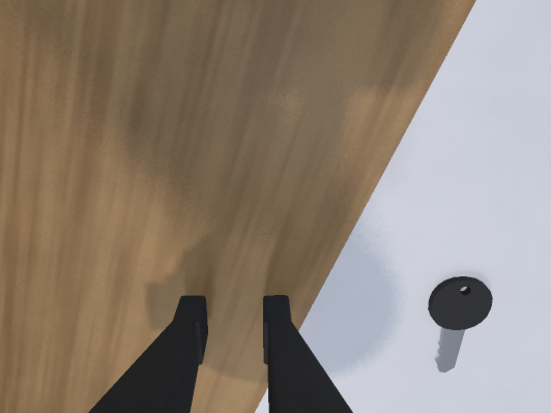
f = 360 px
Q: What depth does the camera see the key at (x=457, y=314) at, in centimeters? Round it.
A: Roughly 15 cm.
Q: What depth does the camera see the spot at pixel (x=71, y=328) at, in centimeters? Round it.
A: Roughly 15 cm.
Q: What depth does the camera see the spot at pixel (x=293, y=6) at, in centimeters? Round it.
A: Roughly 11 cm.
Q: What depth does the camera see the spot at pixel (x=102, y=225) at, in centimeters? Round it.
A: Roughly 13 cm.
